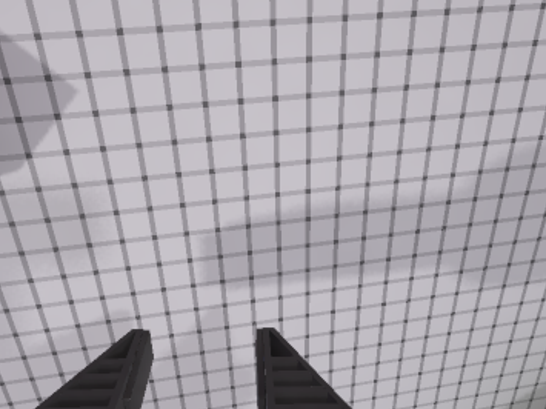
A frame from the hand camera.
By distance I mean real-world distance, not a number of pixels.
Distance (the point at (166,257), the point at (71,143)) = 5 cm.
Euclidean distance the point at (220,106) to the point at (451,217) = 10 cm.
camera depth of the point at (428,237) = 18 cm.
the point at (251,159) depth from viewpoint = 15 cm.
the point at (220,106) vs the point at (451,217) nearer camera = The point at (220,106).
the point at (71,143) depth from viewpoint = 13 cm.
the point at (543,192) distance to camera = 18 cm.
